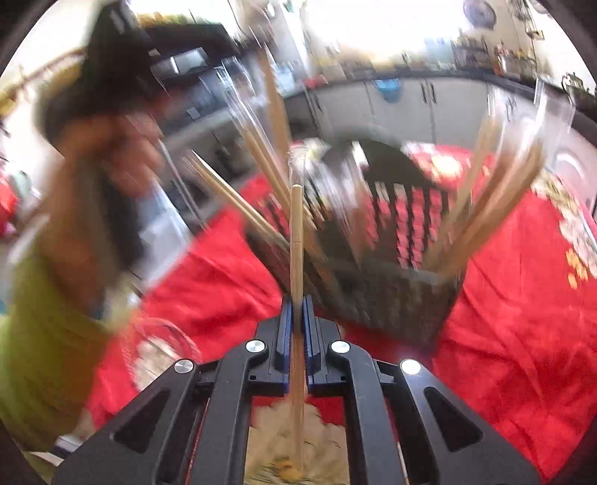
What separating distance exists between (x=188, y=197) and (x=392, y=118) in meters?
1.311

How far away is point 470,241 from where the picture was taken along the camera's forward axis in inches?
3.34

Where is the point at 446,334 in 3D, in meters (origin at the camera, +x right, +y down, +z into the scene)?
(0.133, 0.079, 0.161)

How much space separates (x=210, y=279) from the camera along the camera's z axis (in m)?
0.330

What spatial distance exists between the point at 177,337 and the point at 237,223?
0.245 metres

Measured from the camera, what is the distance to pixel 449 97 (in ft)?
3.069

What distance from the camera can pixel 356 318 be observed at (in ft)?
0.644

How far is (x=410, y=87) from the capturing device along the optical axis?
103.2cm

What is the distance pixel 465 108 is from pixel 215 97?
1.414 m

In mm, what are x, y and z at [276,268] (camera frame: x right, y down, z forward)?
(-18, 22, 210)

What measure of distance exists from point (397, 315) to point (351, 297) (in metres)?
0.039

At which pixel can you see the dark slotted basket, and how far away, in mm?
(392,295), 135 mm

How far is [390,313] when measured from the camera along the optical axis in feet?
0.504

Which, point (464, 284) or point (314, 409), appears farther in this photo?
point (464, 284)

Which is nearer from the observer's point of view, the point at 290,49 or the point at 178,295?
the point at 178,295

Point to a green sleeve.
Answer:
(41, 336)

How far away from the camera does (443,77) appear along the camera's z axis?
86.6 cm

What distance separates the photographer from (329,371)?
6.8cm
